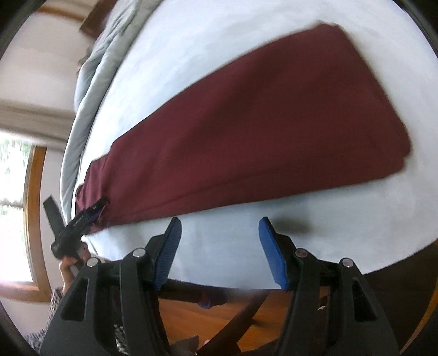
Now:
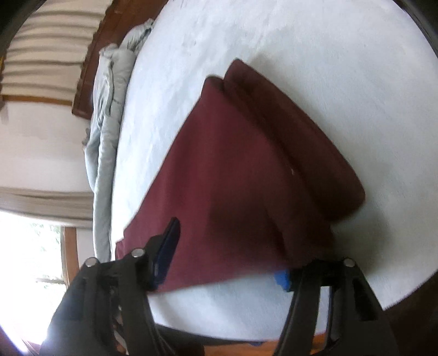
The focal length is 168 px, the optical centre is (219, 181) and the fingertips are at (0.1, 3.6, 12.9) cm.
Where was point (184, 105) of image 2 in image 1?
[253, 35]
